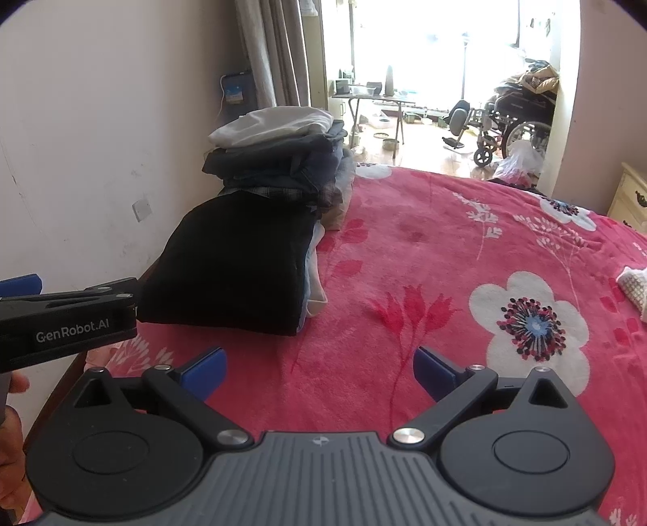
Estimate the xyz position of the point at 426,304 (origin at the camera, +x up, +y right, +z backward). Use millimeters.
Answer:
(-38, 152, -422)

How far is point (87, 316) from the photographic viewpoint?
0.282 ft

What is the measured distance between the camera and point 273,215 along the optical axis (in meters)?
0.466

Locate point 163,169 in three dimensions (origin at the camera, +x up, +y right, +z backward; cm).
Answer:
(48.6, -70.4, -115.4)

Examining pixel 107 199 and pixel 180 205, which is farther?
pixel 180 205

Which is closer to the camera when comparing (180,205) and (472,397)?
(472,397)

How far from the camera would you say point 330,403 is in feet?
1.058

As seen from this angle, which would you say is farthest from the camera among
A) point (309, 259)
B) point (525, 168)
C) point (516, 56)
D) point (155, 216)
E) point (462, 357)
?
point (516, 56)

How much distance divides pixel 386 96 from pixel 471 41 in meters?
1.632

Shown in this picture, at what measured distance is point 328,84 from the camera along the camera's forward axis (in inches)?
67.45

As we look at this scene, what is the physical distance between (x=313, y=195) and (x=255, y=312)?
25.8 cm

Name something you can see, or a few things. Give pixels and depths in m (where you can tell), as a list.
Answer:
- white knitted cloth (635, 283)
- wheelchair (514, 121): 1.564 m

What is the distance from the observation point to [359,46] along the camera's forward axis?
6.847ft

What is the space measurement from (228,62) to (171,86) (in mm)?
444

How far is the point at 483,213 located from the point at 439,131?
2.403 m

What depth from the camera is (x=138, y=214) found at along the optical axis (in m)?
1.090

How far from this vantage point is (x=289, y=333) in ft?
1.162

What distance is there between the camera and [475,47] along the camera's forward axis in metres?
2.102
